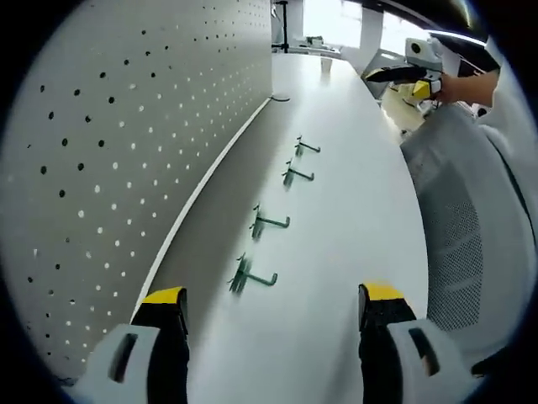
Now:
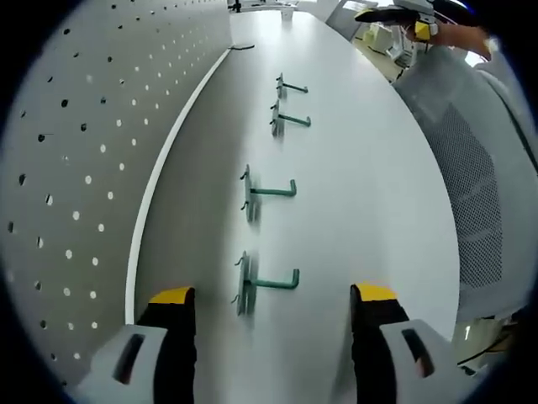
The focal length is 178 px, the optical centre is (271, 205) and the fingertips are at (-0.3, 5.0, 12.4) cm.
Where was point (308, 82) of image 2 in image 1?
[324, 142]
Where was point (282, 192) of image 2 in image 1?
[279, 223]
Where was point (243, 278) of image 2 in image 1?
[239, 269]
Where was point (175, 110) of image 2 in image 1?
[209, 157]
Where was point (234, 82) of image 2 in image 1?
[265, 135]
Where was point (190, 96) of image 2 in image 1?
[226, 145]
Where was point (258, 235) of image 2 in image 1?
[257, 246]
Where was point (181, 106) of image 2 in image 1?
[215, 155]
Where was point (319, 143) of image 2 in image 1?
[316, 194]
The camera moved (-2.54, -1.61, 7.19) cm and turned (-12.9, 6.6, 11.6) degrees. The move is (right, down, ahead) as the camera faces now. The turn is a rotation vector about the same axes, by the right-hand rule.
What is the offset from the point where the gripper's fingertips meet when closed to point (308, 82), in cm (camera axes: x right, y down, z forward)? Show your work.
Match in image 1: (324, 142)
Lens distortion: too large to triangulate
Estimated depth ≈ 21.8 cm
Right of the camera ≈ 5.7 cm
Down from the camera ≈ -18.5 cm
Offset = (right, down, depth) - fingertips = (5.7, -18.5, 21.8) - (-0.3, 5.0, 12.4) = (6.0, -23.5, 9.4) cm
Is that point where the fingertips would close? no
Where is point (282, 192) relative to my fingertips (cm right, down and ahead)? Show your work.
Match in image 1: (279, 223)
Lens distortion: small
Without the rotation = (279, 223) rotated by (12.9, -6.6, -11.6) degrees = (258, 183)
Disparity in x = 258 - 282 = -24 px
Pixels from centre = 258 - 271 = -13 px
Depth = (focal length × move right - pixels from centre × move ahead) / disparity = (178 × (-2.54) - (-13) × 7.19) / (-24) = (-452.12 - (-93.47)) / (-24) = -358.65 / (-24) = 14.9 cm
Right of the camera = (x - centre x) × depth / focal length = (282 - 271) × 14.9 / 178 = 0.9 cm
Down from the camera = (y - centre y) × depth / focal length = (192 - 205) × 14.9 / 178 = -1.1 cm
Offset = (right, down, depth) - fingertips = (0.9, -1.1, 14.9) - (-0.3, 5.0, 12.4) = (1.2, -6.1, 2.5) cm
Is that point where the fingertips would close? no
